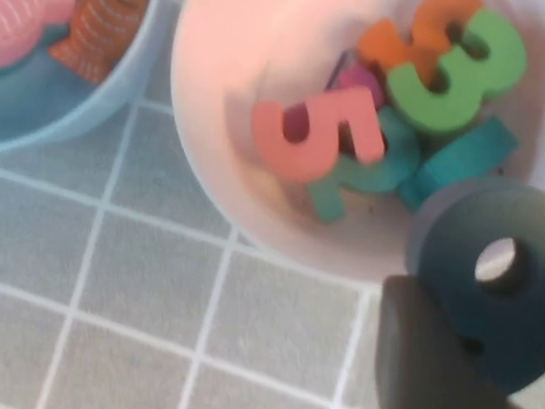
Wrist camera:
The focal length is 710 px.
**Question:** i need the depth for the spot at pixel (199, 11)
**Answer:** 0.210 meters

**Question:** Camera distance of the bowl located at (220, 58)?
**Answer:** 0.224 meters

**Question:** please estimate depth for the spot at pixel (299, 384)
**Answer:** 0.237 meters

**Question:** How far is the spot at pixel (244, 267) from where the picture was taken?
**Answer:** 0.243 meters

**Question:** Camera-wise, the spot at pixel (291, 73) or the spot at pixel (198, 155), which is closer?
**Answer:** the spot at pixel (198, 155)

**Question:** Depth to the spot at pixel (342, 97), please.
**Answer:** 0.218 meters

